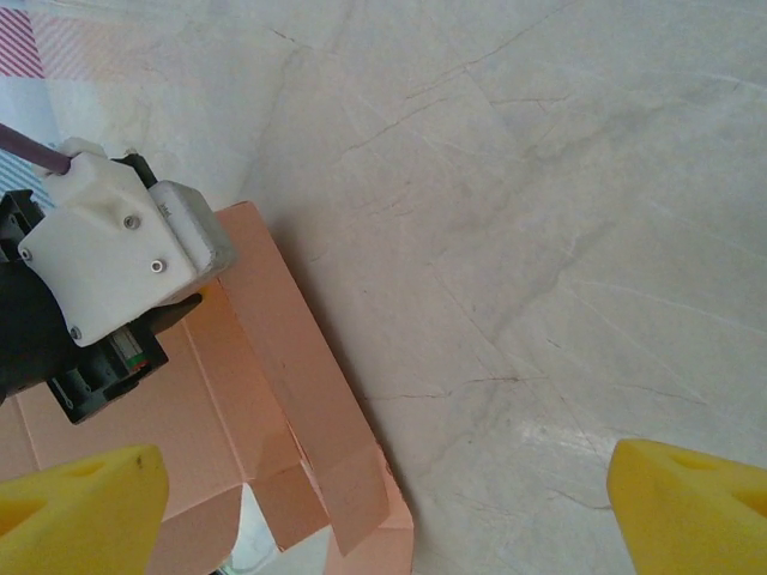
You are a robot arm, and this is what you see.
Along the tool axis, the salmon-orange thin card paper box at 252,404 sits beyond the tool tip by 0.165 meters.
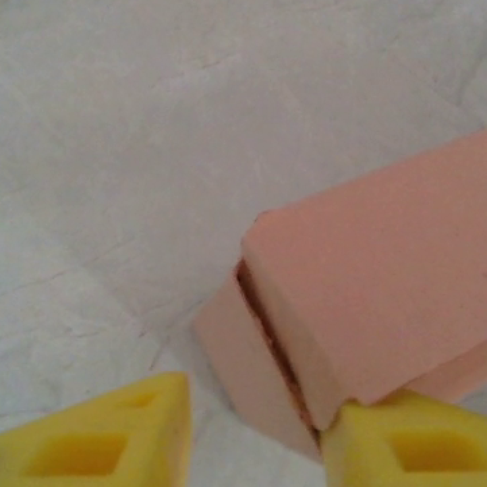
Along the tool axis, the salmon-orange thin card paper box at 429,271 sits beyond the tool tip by 0.006 meters.
